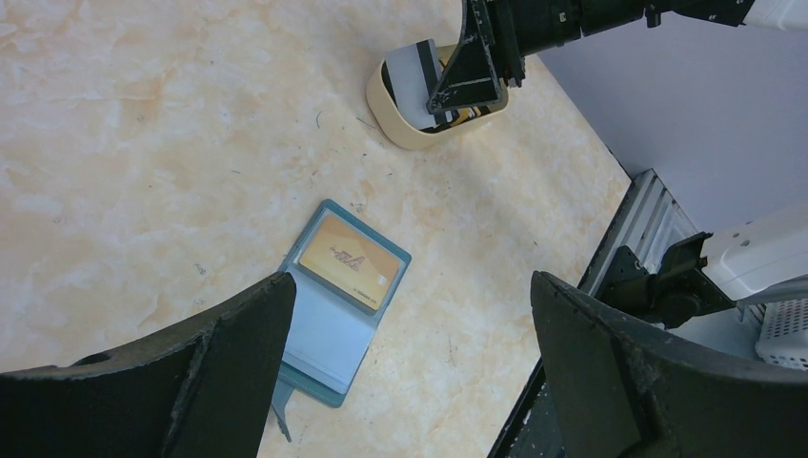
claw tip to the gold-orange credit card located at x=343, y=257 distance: 0.238 metres.
